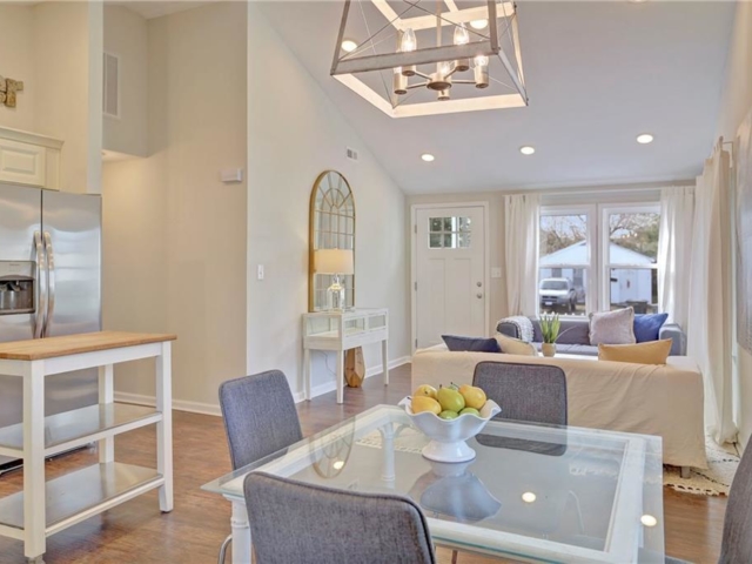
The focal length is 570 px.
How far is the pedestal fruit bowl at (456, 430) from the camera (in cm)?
170.7
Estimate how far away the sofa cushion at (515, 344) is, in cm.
387.7
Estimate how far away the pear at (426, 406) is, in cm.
167.6
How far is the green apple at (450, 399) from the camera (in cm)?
168.6
